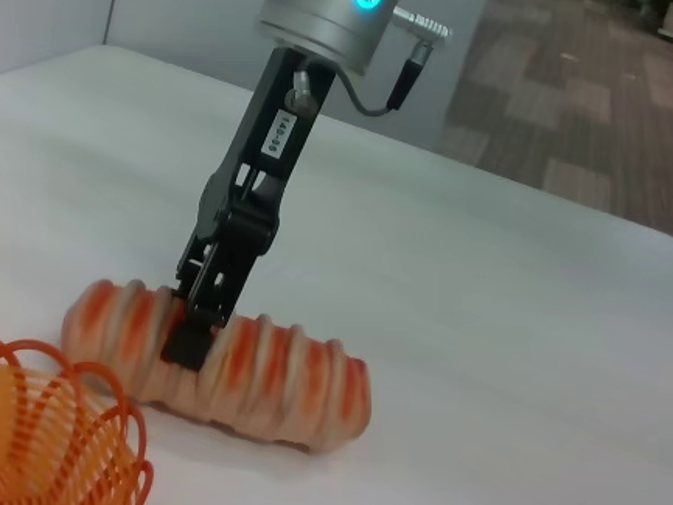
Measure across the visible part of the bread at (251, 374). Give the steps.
True size ≈ 13.8 cm
Edges: (65, 315), (369, 412)
Apparent size = √((369 − 65)² + (412 − 315)²) = 319 px
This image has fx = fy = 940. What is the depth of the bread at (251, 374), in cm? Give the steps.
Depth = focal length × true size ÷ apparent size = 940 × 13.8 ÷ 319 = 40.7 cm
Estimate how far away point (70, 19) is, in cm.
85.7
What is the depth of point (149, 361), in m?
0.401
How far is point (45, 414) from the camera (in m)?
0.359
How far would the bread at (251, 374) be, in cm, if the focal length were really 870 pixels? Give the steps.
Depth = focal length × true size ÷ apparent size = 870 × 13.8 ÷ 319 = 37.6 cm
